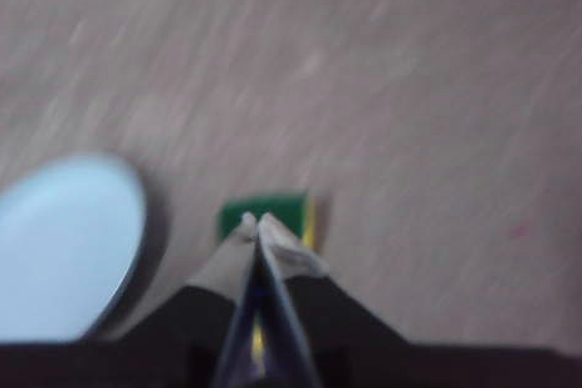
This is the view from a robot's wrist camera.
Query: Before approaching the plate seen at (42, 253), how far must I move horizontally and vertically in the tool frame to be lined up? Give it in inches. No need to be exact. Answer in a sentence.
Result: To line the gripper up with the plate seen at (42, 253) in its own frame, it should move 7 inches to the left and 8 inches down.
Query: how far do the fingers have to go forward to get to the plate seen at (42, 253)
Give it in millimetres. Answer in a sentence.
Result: Along where the gripper points, the separation between its tips and the plate seen at (42, 253) is 307 millimetres.
